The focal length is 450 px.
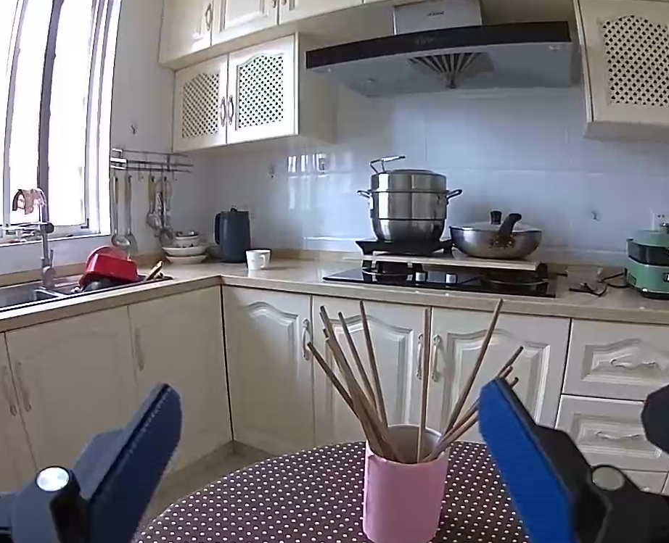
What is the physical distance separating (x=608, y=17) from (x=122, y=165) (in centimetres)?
226.9

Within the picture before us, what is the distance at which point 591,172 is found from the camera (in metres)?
1.648

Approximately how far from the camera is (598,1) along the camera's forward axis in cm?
125.6

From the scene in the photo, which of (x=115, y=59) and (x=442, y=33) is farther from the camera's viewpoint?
(x=115, y=59)

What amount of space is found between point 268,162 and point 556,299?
168.0 cm

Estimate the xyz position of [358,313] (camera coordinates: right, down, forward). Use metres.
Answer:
(0.081, 0.145, 1.546)

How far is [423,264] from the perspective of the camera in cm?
157.0

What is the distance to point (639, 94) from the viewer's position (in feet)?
4.097

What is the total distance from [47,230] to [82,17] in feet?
3.823

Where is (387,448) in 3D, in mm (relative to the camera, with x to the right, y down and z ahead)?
(55, 185, 443)

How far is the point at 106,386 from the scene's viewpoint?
1.361 m

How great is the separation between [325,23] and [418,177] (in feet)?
2.703

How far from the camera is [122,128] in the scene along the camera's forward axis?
1.998 metres

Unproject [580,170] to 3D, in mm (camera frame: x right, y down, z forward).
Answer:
(1045, -426, 1672)

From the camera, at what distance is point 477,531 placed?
1.395 feet

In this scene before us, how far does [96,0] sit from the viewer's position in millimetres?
1794

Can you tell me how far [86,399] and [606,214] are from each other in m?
2.106

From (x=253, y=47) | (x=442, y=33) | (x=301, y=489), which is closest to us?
(x=301, y=489)

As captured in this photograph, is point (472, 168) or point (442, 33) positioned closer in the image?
point (442, 33)

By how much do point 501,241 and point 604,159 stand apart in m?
0.704

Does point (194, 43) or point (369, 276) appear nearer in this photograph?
point (369, 276)

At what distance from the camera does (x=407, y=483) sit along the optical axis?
16.24 inches

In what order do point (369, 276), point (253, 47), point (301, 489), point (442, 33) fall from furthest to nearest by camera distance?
point (253, 47), point (369, 276), point (442, 33), point (301, 489)
